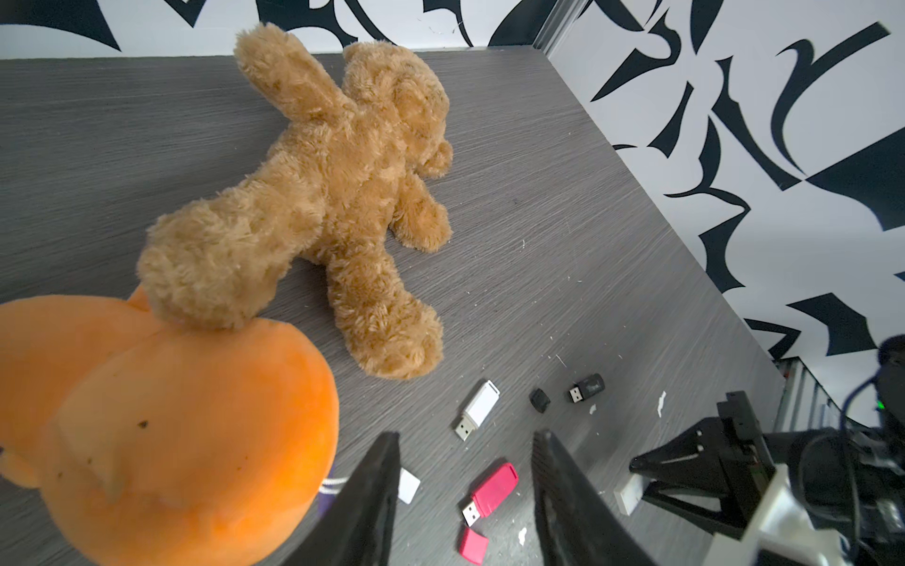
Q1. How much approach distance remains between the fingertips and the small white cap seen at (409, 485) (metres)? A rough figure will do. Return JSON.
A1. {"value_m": 0.08}

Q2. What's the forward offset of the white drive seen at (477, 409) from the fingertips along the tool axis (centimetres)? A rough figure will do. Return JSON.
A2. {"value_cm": 14}

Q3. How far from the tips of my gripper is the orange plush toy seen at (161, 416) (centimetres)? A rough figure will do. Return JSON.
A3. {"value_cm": 13}

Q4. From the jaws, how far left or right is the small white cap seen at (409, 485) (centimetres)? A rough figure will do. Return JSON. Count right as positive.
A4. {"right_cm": -4}

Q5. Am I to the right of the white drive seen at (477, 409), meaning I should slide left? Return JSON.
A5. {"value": false}

